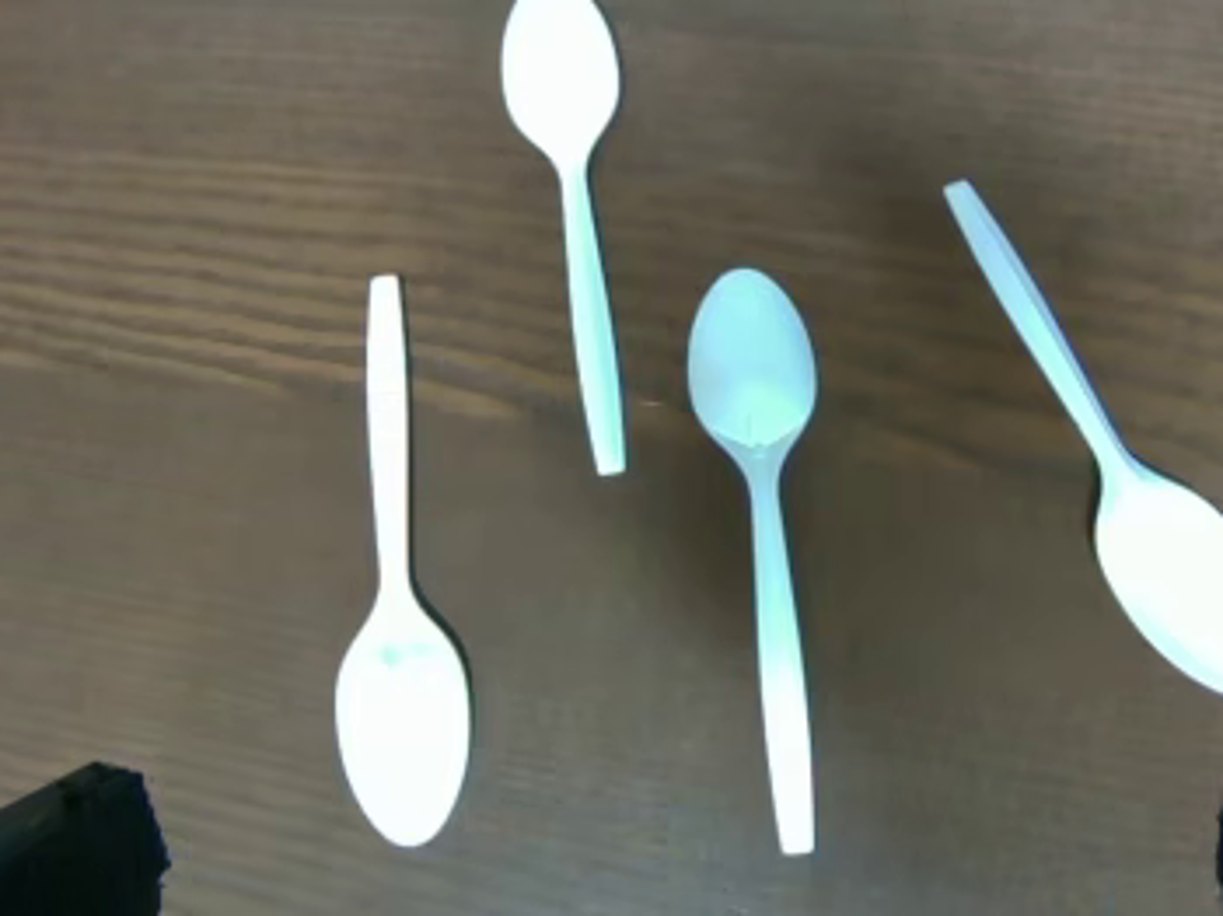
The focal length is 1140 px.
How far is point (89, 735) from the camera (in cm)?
32.3
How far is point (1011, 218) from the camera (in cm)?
34.8
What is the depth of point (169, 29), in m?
0.404
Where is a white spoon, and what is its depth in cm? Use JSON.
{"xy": [400, 690], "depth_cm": 31.7}
